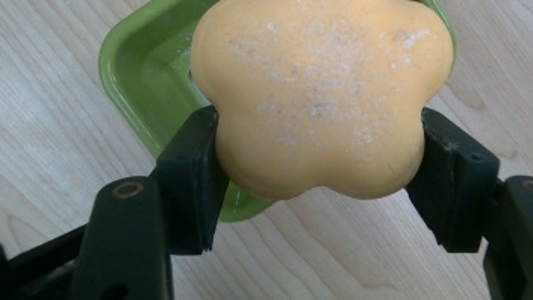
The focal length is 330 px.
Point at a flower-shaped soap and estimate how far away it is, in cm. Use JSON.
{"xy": [320, 64], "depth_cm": 6.9}
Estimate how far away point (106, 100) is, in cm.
15.7
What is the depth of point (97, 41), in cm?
15.5
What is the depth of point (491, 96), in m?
0.171
